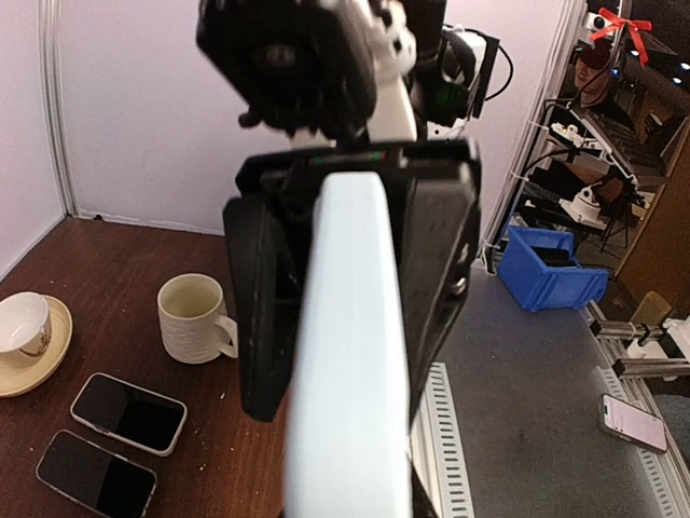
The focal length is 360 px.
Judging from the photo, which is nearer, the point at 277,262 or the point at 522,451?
the point at 277,262

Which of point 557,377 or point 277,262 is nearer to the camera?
point 277,262

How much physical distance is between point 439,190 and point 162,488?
0.407 metres

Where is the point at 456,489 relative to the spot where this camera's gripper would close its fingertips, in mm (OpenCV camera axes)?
(121, 209, 276)

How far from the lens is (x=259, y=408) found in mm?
111

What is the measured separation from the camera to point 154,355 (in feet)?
1.477

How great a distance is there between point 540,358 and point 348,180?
0.592 metres

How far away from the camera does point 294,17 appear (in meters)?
0.069

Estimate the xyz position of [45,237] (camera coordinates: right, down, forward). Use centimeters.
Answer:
(-67.4, -7.0, 59.4)

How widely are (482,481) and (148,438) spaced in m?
0.404

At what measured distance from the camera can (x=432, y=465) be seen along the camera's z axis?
0.394 metres

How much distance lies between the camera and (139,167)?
681 mm

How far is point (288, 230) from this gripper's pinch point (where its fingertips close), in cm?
8.8

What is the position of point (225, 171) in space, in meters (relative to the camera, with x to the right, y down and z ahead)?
(-0.264, -0.203, 0.697)

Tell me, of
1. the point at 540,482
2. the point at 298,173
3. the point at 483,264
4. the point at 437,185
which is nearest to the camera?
the point at 437,185

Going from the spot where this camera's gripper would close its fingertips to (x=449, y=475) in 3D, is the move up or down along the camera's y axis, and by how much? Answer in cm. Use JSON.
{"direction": "down", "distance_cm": 19.6}

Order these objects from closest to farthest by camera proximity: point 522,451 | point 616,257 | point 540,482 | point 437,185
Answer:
1. point 437,185
2. point 540,482
3. point 522,451
4. point 616,257

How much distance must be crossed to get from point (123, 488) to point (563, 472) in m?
0.549

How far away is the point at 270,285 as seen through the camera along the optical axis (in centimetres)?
12.2

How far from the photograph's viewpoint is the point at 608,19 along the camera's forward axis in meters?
0.348

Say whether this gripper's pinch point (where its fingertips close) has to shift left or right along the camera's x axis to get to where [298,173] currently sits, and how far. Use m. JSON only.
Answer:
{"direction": "left", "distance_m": 0.022}

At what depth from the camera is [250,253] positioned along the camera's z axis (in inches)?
4.77

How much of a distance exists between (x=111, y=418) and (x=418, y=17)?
485mm

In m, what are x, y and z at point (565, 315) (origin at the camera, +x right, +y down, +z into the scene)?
(0.450, 0.097, 0.683)

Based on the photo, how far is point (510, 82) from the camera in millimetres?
581

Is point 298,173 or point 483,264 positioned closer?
point 298,173

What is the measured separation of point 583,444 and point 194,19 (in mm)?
964
